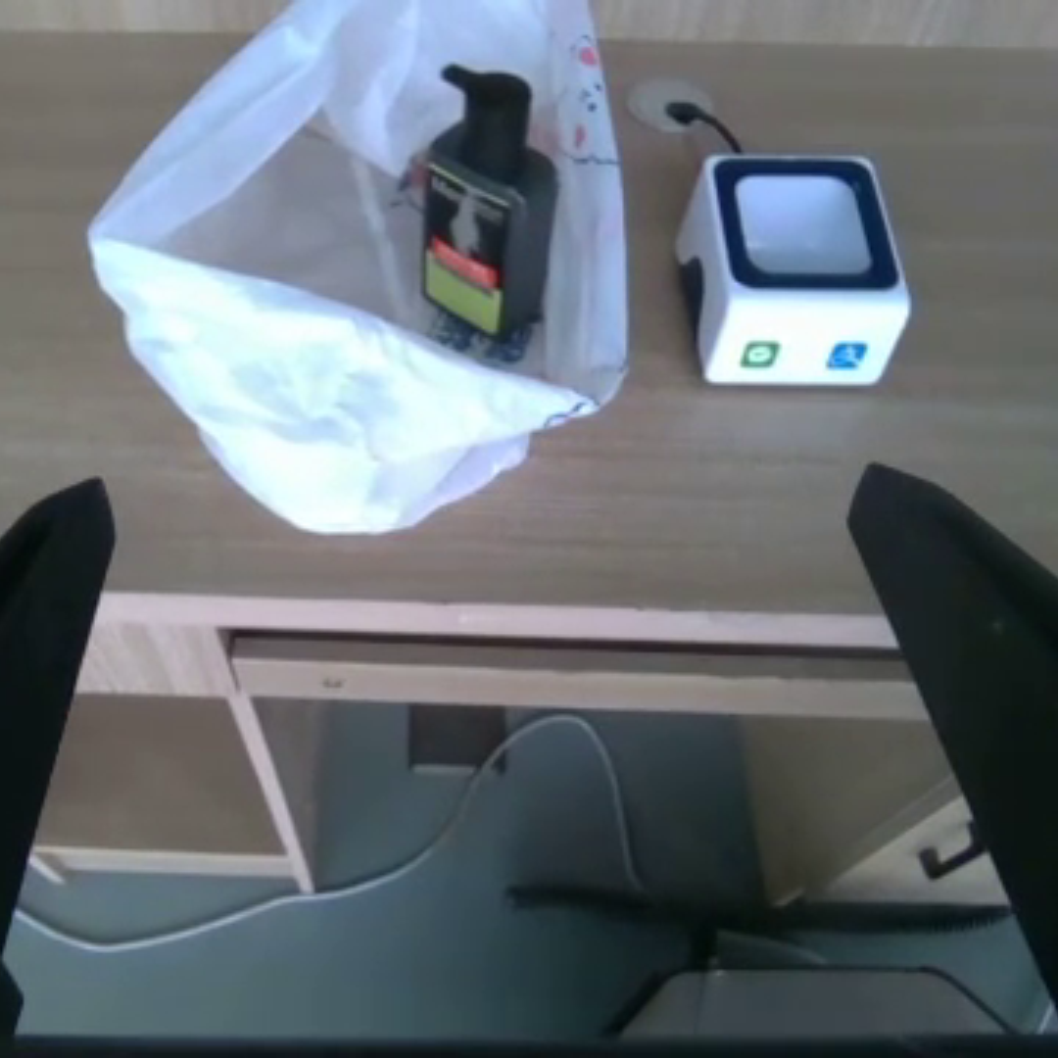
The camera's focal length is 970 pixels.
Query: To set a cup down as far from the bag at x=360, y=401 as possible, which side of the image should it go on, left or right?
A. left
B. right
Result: B
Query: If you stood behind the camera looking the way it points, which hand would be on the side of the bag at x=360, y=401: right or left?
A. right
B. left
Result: B
